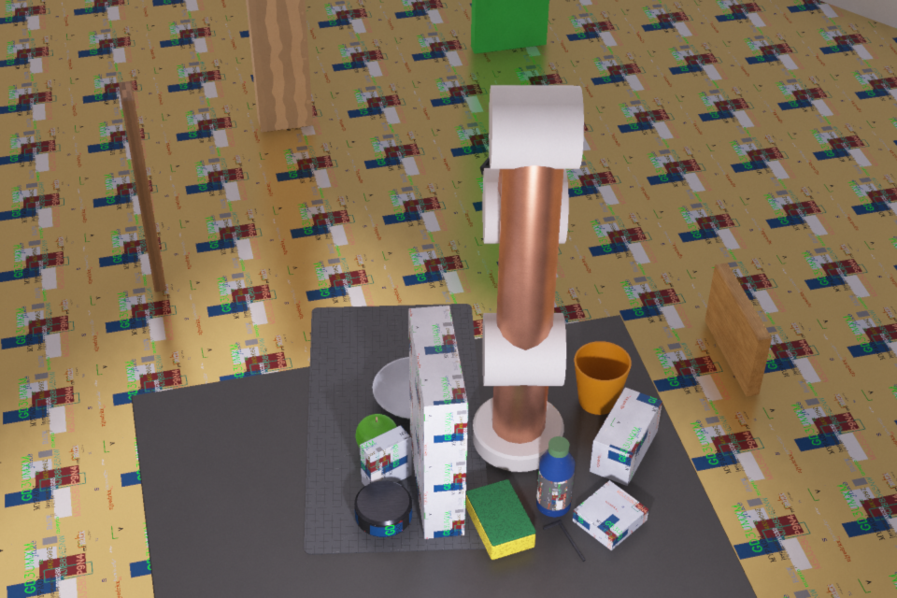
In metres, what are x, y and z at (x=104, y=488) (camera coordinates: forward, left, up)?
(3.382, 0.815, -0.448)

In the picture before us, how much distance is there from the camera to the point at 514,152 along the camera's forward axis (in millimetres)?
1834

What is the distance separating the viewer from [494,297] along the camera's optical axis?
12.747ft

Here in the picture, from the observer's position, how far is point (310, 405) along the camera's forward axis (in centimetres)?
228.9

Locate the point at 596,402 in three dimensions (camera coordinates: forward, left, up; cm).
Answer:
(225.8, -23.4, -16.3)

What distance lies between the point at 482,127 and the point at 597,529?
2.535 metres

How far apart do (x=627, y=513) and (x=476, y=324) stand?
1732 mm

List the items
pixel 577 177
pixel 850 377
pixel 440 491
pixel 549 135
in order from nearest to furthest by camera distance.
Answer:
pixel 549 135
pixel 440 491
pixel 850 377
pixel 577 177

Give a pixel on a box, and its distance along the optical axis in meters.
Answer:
(625,436), 2.153 meters

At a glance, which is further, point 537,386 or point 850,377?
point 850,377

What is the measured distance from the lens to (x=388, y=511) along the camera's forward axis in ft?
6.850

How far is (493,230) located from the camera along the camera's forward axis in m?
2.020

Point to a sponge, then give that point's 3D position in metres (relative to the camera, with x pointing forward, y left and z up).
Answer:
(500, 519), at (2.077, -0.075, -0.320)

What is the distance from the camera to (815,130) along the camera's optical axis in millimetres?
4467

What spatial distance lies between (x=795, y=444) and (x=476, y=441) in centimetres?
153.7

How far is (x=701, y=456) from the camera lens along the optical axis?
3.472 m

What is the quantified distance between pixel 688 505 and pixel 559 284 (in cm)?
181.4

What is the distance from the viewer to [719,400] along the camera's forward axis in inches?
142.15
